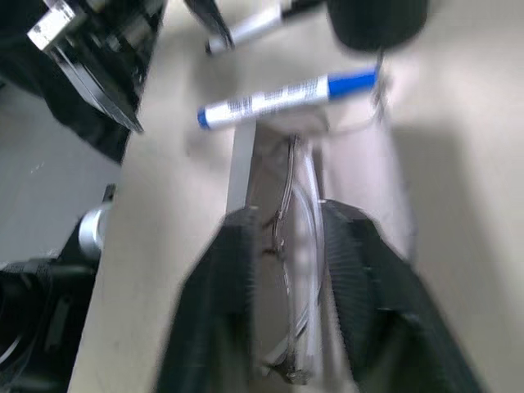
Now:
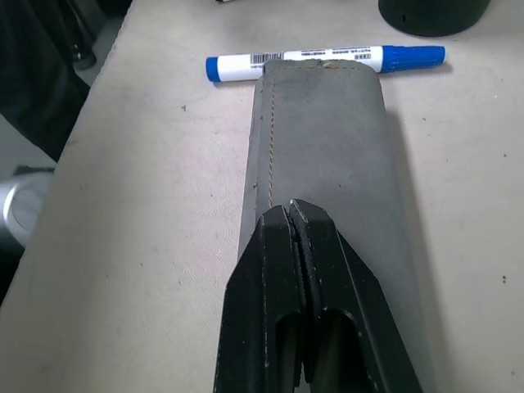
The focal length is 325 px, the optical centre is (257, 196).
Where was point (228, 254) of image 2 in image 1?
hidden
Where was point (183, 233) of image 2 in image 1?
[190, 249]
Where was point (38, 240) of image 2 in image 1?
[104, 261]
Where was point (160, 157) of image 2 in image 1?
[173, 194]
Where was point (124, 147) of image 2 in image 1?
[151, 189]
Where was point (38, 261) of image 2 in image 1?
[106, 276]
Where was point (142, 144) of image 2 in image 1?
[162, 185]
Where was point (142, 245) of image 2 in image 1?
[165, 260]
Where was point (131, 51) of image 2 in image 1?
[150, 108]
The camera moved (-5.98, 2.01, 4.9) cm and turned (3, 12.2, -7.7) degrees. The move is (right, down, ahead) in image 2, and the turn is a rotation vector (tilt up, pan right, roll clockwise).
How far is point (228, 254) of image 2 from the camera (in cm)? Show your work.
Same point in image 1: hidden, so can't triangulate
Depth by eye: about 14.3 cm
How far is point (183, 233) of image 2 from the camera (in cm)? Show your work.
Same point in image 1: (190, 249)
Lens distortion: small
Corrected for the turn = (190, 249) rotated by (-3, -12.2, 7.7) degrees = (104, 256)
Disparity in x = 104 - 183 = -79 px
Pixels from centre = 104 - 257 = -153 px
Depth = (focal length * move right - pixels from centre * move ahead) / disparity = (325 * (-5.98) - (-153) * 4.9) / (-79) = (-1943.5 - (-749.7)) / (-79) = -1193.8 / (-79) = 15.1 cm
